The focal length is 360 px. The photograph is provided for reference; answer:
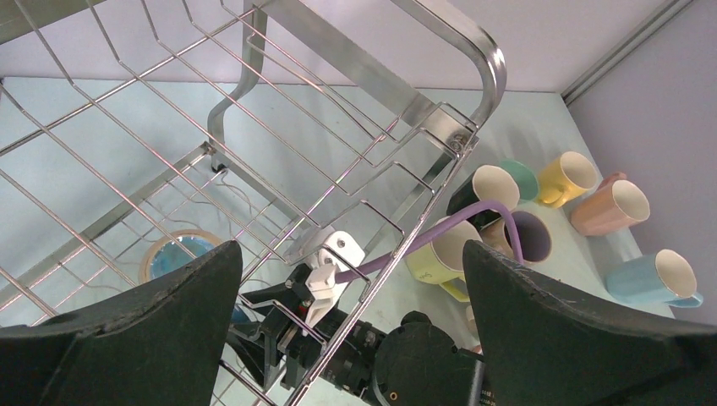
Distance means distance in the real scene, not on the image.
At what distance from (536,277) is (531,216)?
1.675ft

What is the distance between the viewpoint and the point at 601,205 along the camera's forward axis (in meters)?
0.66

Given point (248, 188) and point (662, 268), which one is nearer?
point (248, 188)

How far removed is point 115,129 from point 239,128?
0.599 ft

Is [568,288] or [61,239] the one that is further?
[61,239]

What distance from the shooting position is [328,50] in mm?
261

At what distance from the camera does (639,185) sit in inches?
31.19

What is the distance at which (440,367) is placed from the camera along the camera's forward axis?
225mm

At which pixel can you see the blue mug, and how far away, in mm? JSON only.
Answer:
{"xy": [646, 279], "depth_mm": 609}

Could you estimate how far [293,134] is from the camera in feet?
2.10

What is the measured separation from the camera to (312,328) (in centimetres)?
27.7

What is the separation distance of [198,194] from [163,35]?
0.24 meters

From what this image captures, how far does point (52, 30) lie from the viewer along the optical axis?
497 millimetres

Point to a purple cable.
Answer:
(457, 220)

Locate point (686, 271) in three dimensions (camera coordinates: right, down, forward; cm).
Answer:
(55.1, 11.3, 60.8)

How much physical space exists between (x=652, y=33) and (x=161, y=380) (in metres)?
0.99

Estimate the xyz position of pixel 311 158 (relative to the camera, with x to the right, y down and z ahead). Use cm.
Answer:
(-8.4, -7.9, 62.8)

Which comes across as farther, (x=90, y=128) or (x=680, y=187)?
(x=680, y=187)

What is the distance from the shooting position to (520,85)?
0.85m
